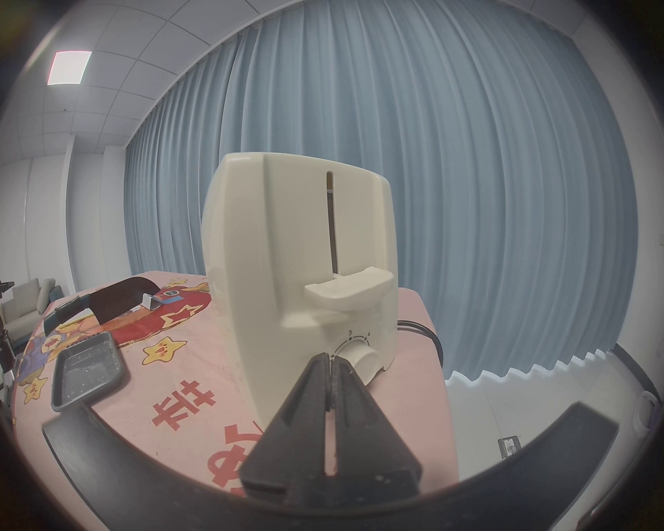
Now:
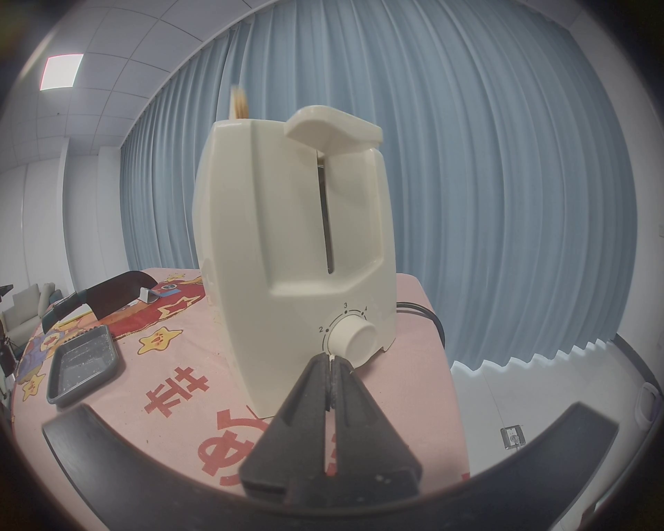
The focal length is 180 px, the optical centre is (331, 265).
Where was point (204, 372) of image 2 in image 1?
[210, 386]
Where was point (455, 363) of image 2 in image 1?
[454, 373]
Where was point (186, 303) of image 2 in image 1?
[189, 312]
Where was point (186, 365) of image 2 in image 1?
[192, 378]
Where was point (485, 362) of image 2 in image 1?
[483, 372]
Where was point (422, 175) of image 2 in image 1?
[425, 186]
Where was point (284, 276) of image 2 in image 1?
[294, 308]
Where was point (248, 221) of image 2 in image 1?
[261, 259]
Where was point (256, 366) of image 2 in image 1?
[266, 389]
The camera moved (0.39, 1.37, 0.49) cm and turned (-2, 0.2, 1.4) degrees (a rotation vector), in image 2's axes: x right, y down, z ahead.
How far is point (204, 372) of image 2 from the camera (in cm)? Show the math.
Same point in image 1: (210, 386)
Lens distortion: too large to triangulate
Depth ≈ 11.6 cm
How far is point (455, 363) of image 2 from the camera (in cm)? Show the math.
Same point in image 1: (454, 373)
Lens distortion: too large to triangulate
Depth ≈ 86.9 cm
